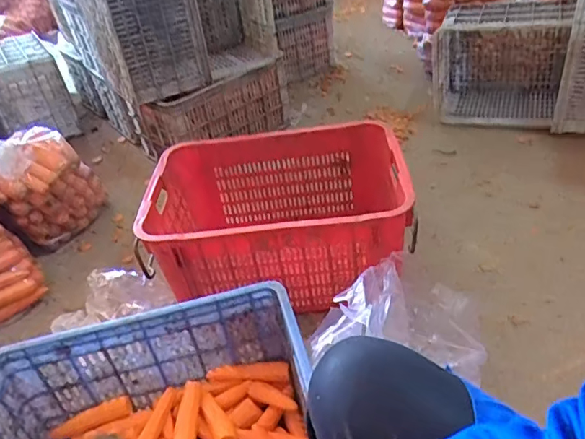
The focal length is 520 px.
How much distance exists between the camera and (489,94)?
2315 mm

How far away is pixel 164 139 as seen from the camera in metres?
1.998

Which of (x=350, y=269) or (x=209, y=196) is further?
(x=209, y=196)

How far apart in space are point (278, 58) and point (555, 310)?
5.377 ft

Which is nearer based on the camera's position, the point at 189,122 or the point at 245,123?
the point at 189,122

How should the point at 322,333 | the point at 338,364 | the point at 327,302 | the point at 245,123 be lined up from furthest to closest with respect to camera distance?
the point at 245,123, the point at 327,302, the point at 322,333, the point at 338,364

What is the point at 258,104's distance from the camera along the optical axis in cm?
220.1

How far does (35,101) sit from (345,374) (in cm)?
233.3

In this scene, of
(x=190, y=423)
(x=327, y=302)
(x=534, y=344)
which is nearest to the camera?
(x=190, y=423)

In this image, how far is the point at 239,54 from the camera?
2.281 metres

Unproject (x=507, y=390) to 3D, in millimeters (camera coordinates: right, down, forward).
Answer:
(425, 338, 1019)

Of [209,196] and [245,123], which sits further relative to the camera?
[245,123]

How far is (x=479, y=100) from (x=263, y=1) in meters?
1.048

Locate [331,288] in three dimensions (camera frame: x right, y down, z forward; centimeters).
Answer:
(9.2, 16.1, 122.1)

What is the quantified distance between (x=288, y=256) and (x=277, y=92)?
4.292ft

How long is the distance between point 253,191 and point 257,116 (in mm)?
717

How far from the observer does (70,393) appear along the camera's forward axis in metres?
1.028

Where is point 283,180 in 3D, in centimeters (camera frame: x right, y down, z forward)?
(-2.7, -11.4, 155.5)

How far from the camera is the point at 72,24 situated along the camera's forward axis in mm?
2312

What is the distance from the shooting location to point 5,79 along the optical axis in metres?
2.321

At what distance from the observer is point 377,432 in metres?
0.470

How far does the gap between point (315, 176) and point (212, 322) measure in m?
0.674

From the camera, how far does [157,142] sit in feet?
6.712
